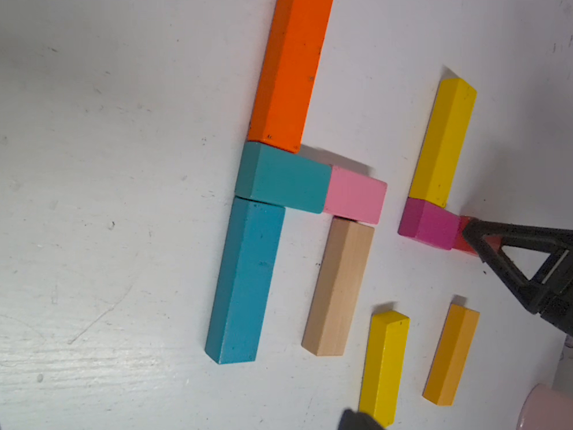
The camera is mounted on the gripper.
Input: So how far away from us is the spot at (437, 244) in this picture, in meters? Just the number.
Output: 0.367
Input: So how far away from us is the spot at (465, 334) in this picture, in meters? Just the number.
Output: 0.431
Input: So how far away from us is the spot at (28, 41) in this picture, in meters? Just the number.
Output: 0.136
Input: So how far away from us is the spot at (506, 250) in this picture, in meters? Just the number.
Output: 0.467
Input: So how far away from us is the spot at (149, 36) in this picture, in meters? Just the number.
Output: 0.172
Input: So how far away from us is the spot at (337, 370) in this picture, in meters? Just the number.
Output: 0.321
